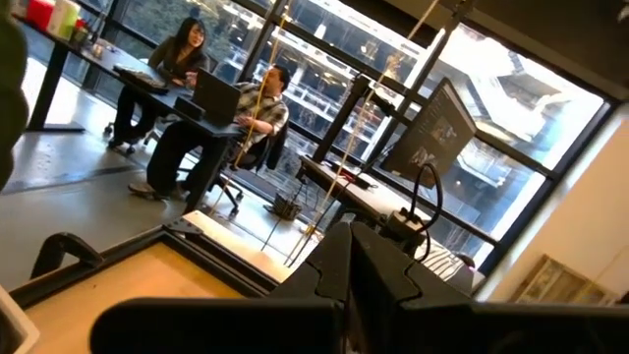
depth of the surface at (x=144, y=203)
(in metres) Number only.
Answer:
2.29
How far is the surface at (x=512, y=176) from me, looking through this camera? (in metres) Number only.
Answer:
3.15
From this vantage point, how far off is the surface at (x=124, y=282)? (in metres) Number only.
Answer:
0.48
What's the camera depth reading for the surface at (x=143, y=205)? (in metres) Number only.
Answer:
2.27
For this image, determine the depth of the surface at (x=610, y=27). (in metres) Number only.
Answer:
2.67
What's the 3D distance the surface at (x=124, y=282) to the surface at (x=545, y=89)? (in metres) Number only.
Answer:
3.61
